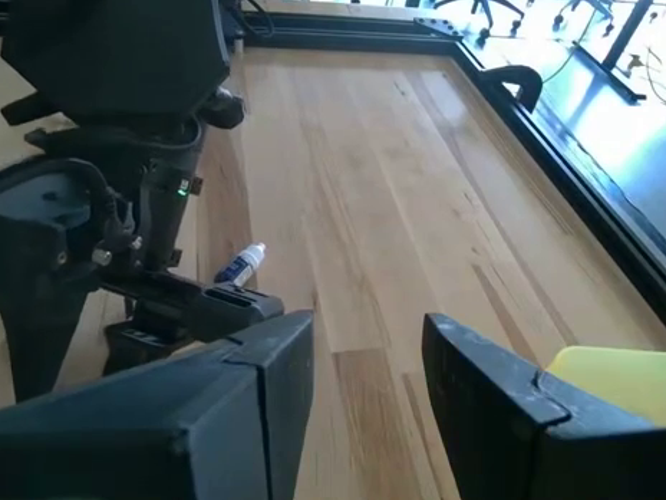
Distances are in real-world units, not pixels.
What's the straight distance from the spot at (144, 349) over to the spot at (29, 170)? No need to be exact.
Approximately 9 centimeters.
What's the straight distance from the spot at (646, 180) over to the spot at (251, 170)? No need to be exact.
Approximately 229 centimeters.
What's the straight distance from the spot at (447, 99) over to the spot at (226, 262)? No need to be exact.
Approximately 38 centimeters.
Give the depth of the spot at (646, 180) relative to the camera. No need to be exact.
Around 213 centimeters.
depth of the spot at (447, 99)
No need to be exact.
The depth is 59 centimeters.
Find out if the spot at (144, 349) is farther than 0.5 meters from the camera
No.
